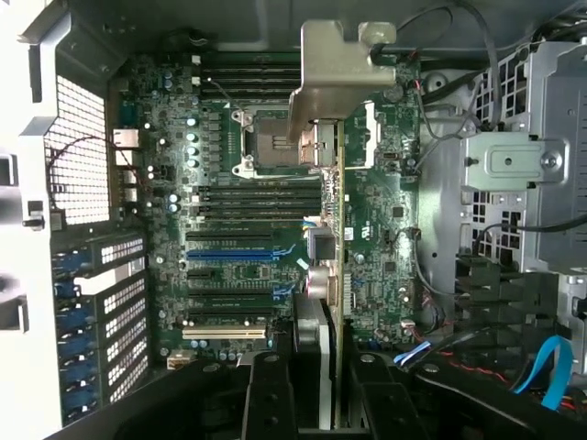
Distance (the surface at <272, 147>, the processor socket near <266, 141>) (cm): 0.9
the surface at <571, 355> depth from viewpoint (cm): 25.8
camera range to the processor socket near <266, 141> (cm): 37.1
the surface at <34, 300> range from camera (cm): 23.1
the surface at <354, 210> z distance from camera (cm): 38.0
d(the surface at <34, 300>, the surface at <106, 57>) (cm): 19.6
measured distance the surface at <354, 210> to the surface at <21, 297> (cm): 37.3
